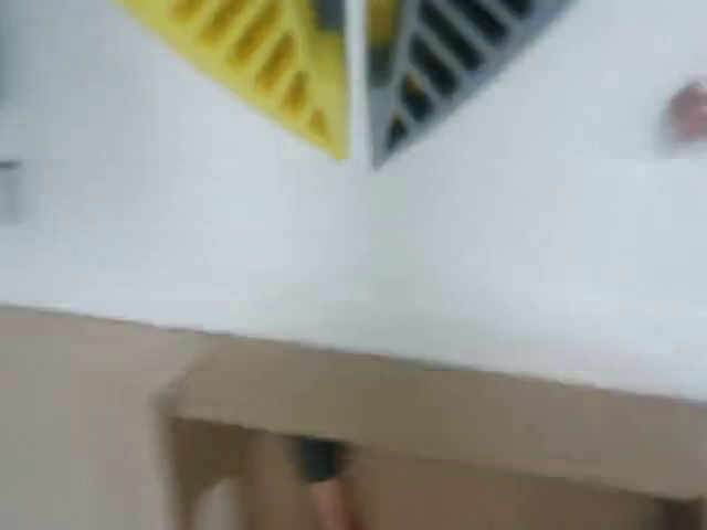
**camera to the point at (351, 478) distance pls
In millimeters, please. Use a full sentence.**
The camera sees the point at (351, 478) at a depth of 278 millimeters.

